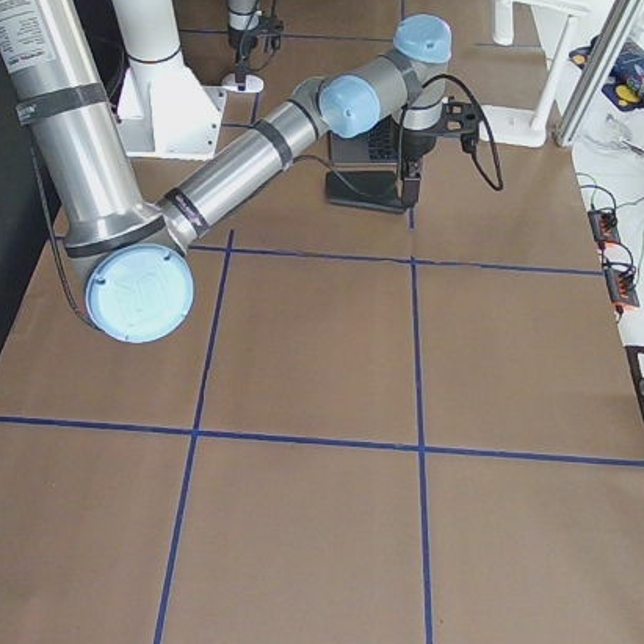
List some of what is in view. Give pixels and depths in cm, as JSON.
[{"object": "blue space pattern pouch", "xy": [635, 80], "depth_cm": 171.5}, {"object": "metal reacher grabber stick", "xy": [615, 133], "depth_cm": 161.8}]
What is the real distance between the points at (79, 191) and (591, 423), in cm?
93.0
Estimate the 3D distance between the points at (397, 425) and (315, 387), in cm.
16.1
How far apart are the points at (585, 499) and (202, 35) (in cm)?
151.5
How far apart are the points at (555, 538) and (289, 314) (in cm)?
59.9
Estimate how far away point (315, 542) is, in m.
0.920
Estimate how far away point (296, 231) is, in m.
1.285
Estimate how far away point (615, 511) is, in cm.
94.8
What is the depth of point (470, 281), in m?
1.207
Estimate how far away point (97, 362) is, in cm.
110.1
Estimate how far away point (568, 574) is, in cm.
89.6
